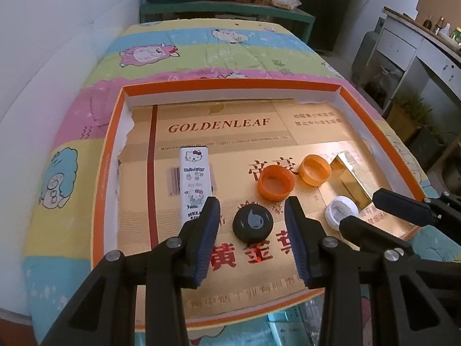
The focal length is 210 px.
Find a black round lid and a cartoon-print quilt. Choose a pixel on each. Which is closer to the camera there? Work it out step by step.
Black round lid: pixel (253, 221), depth ≈ 14.6 cm
Cartoon-print quilt: pixel (198, 48), depth ≈ 36.7 cm
Depths: 14.6 < 36.7
Closer: black round lid
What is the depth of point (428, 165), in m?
0.917
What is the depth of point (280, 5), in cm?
82.8
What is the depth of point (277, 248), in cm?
14.7
